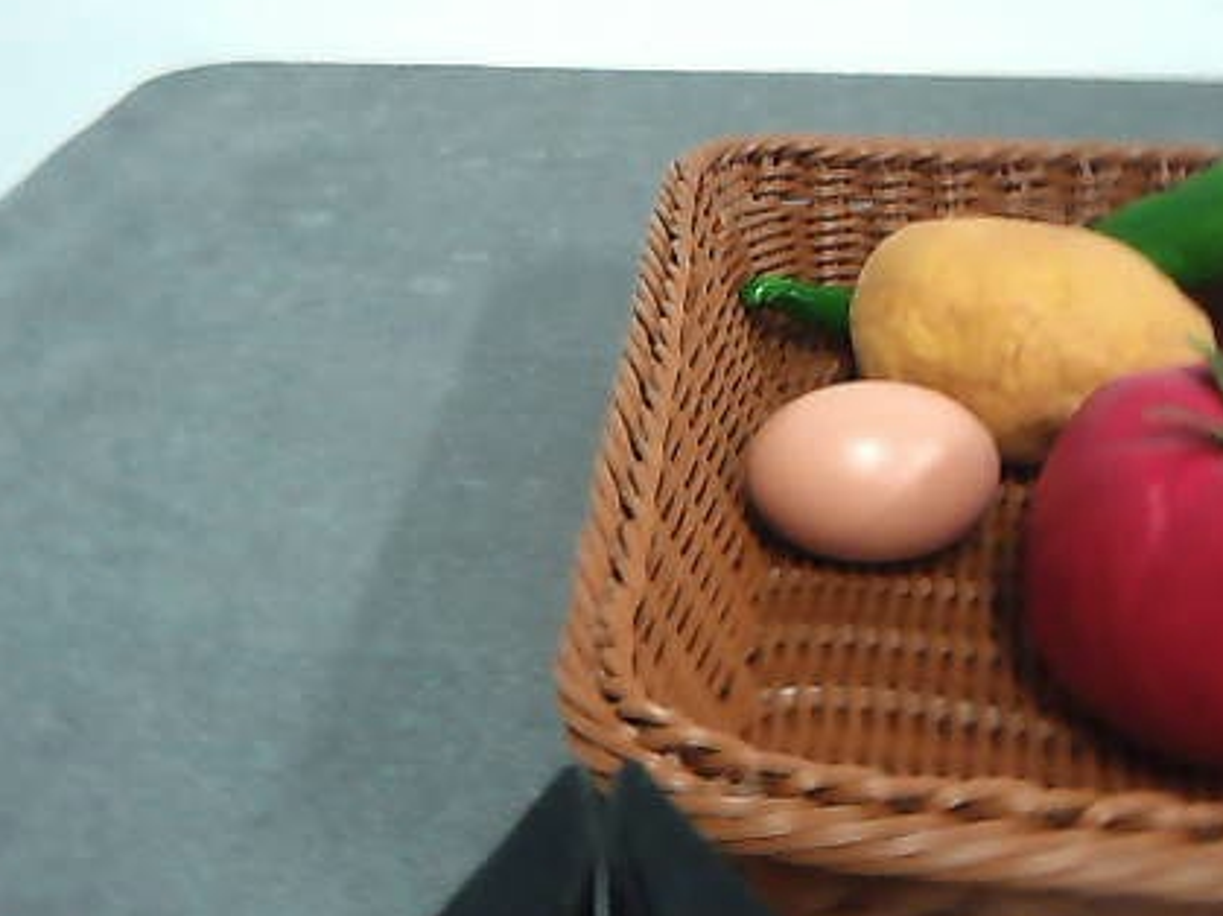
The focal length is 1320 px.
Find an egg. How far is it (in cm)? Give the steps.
Position in the image: (868, 471)
Edge pixels: (745, 471), (999, 471)
Size in pixels = 999 − 745 = 254 px
Real size ≈ 6.0 cm
Depth = focal length × real size / size in pixels = 1320 × 6.0 / 254 = 31.2 cm
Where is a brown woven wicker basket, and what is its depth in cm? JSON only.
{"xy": [856, 724], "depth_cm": 28.2}
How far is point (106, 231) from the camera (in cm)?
52.2
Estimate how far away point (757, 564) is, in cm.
32.0
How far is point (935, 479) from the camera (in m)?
0.31
